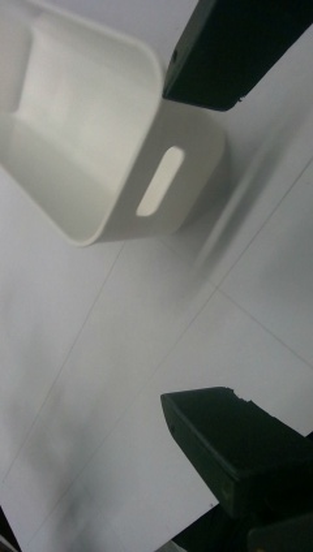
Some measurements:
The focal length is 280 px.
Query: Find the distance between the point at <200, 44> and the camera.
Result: 7cm
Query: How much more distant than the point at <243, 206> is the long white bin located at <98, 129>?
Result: 6cm
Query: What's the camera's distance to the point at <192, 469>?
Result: 25cm
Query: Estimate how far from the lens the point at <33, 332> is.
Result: 36cm
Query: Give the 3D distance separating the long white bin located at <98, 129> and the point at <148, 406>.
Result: 26cm
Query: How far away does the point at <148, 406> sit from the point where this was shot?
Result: 27cm
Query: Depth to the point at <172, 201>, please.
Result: 18cm
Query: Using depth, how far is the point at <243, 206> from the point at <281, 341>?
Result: 10cm
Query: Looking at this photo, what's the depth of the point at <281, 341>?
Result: 19cm
